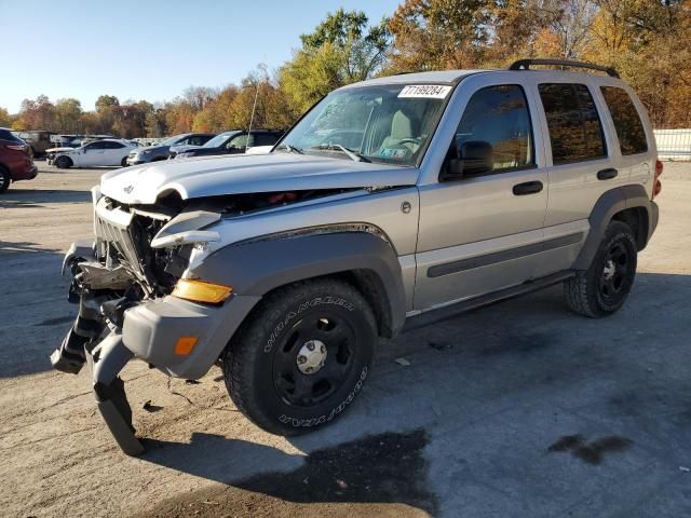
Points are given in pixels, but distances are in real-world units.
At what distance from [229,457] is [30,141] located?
39.3 metres

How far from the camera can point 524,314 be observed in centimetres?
536

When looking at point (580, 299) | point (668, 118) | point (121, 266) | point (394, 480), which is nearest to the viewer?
point (394, 480)

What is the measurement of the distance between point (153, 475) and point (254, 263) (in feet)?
3.95

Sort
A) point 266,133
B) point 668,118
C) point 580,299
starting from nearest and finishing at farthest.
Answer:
point 580,299 → point 266,133 → point 668,118

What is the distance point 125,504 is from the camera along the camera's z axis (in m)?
2.71

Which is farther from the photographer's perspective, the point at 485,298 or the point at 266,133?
the point at 266,133

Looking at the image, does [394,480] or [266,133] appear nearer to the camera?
[394,480]

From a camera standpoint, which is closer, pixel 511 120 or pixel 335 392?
pixel 335 392

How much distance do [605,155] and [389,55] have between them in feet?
154

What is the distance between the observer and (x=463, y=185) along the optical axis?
371 cm

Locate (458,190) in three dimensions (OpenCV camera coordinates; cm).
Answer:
(72, -44, 369)

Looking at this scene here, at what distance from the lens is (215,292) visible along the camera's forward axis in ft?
9.12

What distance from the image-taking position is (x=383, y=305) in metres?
3.43

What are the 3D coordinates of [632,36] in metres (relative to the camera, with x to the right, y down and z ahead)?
(17.18, -13.36, 34.56)

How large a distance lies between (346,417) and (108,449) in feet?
4.40

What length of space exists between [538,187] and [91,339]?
3.20 metres

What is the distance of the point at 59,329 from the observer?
4.82m

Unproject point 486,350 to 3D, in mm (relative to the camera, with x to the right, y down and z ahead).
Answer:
(1103, 715, 4516)

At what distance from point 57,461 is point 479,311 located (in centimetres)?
370

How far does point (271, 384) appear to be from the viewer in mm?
3041

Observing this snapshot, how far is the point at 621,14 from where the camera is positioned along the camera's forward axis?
34.0 m

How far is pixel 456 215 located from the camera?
372 centimetres
